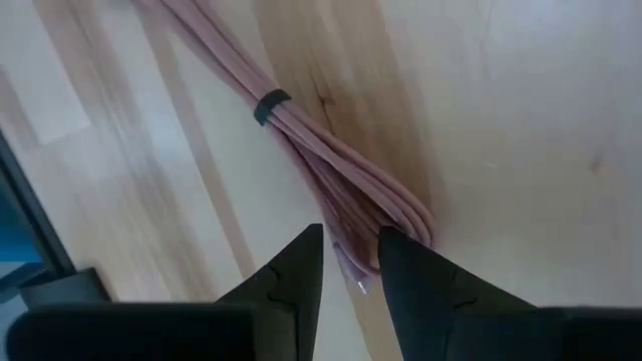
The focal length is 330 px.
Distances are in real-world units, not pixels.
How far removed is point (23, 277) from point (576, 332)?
0.748 ft

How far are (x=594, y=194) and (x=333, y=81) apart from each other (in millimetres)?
82

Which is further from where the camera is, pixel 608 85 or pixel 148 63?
pixel 148 63

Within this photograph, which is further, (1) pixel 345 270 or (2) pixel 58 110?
(2) pixel 58 110

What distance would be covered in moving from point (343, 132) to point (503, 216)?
56mm

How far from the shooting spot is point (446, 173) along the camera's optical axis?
0.10m

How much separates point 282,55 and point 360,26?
0.086ft

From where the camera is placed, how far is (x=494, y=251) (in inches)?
4.15

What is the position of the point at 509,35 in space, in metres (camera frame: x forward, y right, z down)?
(0.085, 0.049, -0.039)

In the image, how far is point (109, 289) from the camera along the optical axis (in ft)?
0.55

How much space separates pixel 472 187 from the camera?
0.10 m

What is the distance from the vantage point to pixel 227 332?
36 millimetres

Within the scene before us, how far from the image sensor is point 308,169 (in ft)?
0.35

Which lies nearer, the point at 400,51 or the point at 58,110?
the point at 400,51

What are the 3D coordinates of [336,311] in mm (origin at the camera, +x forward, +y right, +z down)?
(130, 6, 51)

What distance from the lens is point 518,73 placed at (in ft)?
0.29

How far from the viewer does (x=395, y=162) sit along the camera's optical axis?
4.11 inches
